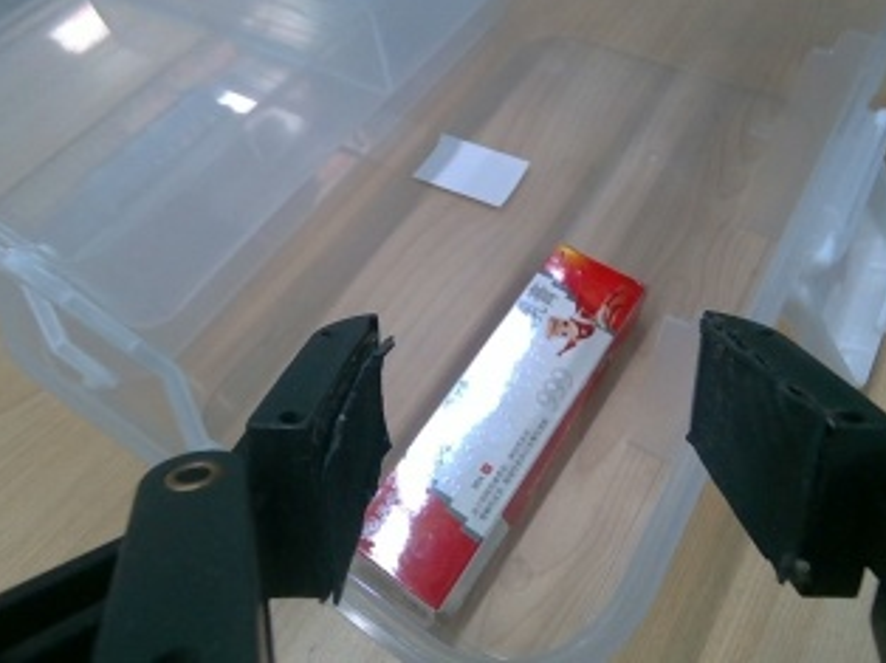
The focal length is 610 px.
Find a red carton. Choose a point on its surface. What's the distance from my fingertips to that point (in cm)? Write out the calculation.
Where the fingertips would meet: at (526, 365), depth ≈ 11.4 cm
Red carton: at (455, 495), depth ≈ 20.6 cm
Forward = object depth − fingertip depth = 20.6 − 11.4 = 9.2 cm
Right of the fingertips ≈ -1.6 cm
Down from the fingertips ≈ 5.0 cm
Total distance = √(forward² + right² + down²) = √(9.2² + (-1.6)² + 5.0²) = 10.6 cm
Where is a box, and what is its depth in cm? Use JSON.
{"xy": [156, 145], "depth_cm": 35.3}
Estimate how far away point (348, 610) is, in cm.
21.5
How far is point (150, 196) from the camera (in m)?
0.331
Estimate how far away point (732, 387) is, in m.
0.089
